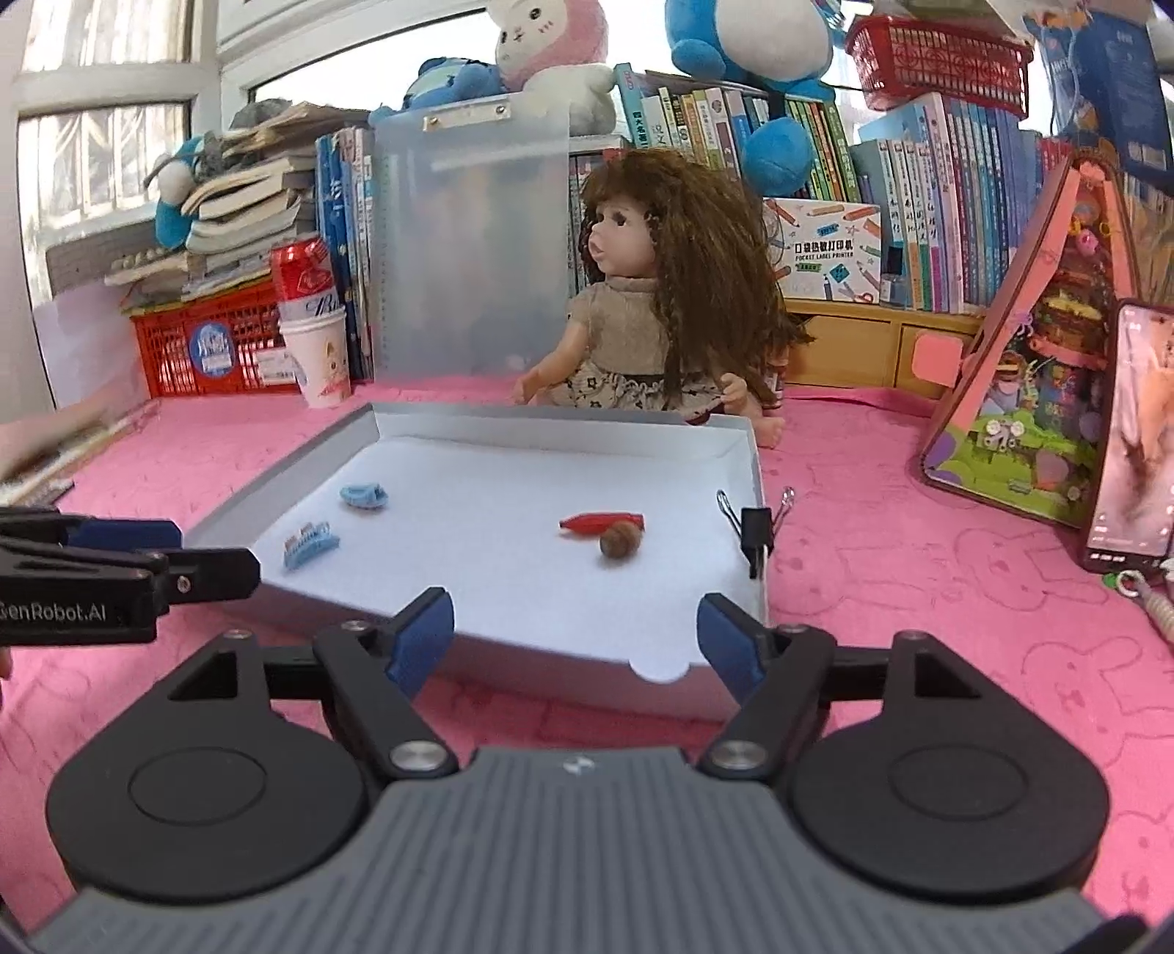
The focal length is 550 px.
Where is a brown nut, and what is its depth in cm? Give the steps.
Pixel: (621, 538)
Endpoints: (604, 555), (637, 525)
Span in the image = √((637 − 604)² + (555 − 525)²) = 45 px
Actual span ≈ 2.3 cm
Depth = focal length × actual span / span in the image = 550 × 2.3 / 45 = 28.1 cm
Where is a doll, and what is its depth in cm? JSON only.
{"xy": [679, 319], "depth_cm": 40.3}
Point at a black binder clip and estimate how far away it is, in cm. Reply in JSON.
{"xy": [756, 528], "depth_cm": 24.7}
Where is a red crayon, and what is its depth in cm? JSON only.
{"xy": [588, 525], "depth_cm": 30.0}
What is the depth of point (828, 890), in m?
0.03
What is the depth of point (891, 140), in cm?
38.9
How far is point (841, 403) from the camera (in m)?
0.48
